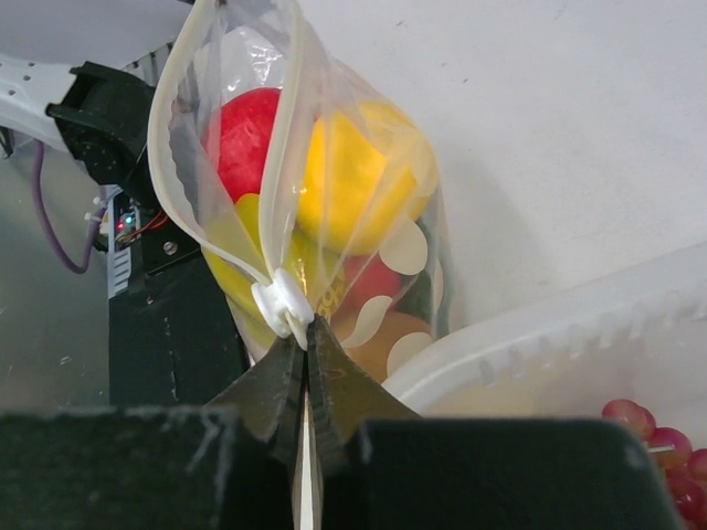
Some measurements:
camera range to point (545,235): 0.371 meters
straight-line distance point (654,349) to point (361,36): 0.439 meters
point (294,366) camera depth: 0.101 meters
point (500,286) depth beyond point (654,349): 0.048 meters
est. distance point (545,235) to point (169,283): 0.328 meters
